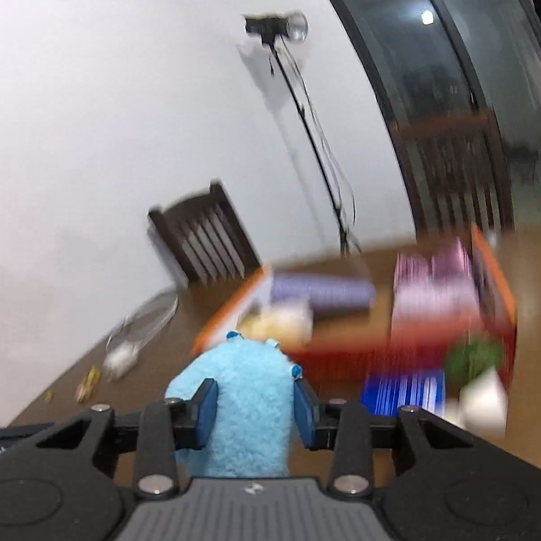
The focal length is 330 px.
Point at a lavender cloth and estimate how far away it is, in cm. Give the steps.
Pixel: (327, 293)
Endpoints: (272, 289), (375, 298)
Size in pixels = sqrt((375 - 272)**2 + (298 - 289)**2) = 103 px
Real size ~ 13.6 cm
Depth = focal length * real size / size in pixels = 330 * 13.6 / 103 = 43.6 cm
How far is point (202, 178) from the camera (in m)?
1.188
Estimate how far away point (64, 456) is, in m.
0.058
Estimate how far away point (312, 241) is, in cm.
194.3
